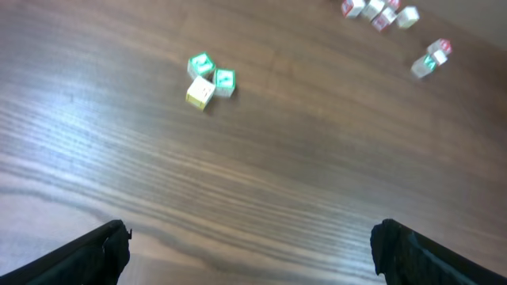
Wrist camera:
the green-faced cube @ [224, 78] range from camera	38.0 cm
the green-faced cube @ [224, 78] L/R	Left
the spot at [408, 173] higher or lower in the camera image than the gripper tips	Higher
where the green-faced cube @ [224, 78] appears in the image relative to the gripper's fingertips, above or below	Above
